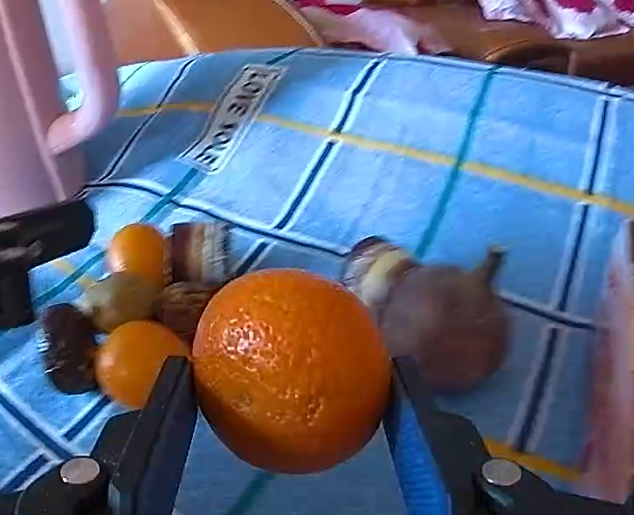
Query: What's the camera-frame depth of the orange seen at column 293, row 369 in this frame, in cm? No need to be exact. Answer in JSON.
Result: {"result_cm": 10}
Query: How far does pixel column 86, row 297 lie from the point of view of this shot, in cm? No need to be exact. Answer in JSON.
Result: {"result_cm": 21}
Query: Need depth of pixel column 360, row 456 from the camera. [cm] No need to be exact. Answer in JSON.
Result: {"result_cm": 18}
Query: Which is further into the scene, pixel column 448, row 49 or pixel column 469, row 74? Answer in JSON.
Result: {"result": "pixel column 448, row 49"}
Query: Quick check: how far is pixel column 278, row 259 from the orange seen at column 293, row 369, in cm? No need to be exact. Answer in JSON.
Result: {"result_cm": 18}
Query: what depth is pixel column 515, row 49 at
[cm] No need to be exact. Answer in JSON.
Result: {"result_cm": 172}
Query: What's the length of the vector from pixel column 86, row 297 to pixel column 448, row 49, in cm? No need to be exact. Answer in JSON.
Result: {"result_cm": 162}
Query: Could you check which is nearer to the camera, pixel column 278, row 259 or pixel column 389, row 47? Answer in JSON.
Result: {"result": "pixel column 278, row 259"}
